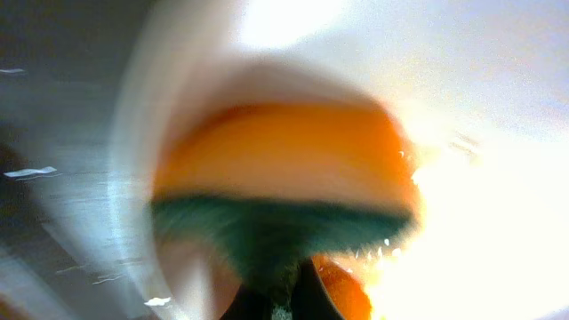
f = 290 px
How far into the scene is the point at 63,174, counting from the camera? 0.086 m.
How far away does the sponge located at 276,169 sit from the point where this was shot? 0.076 m.
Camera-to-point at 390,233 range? 0.091 m.
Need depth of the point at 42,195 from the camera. 0.090 m.
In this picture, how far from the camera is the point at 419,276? 0.115 m.
